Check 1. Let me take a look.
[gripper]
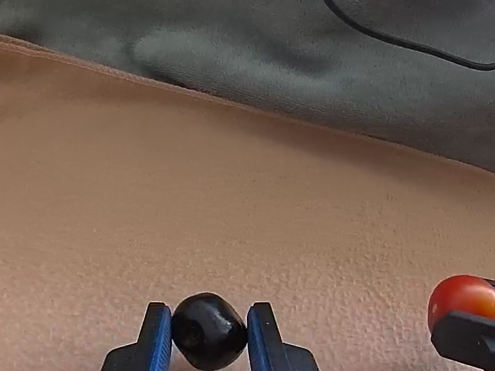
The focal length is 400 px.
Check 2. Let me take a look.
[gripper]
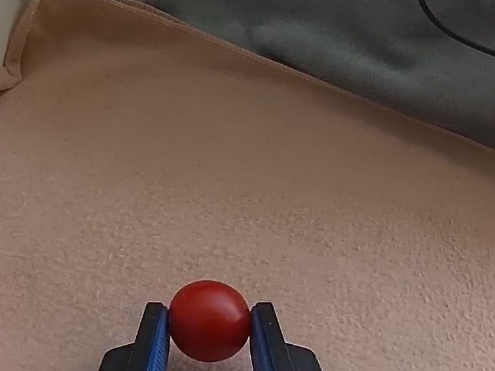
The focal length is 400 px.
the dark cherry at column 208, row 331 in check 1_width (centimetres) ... 2
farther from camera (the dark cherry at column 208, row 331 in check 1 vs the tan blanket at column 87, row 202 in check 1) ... tan blanket
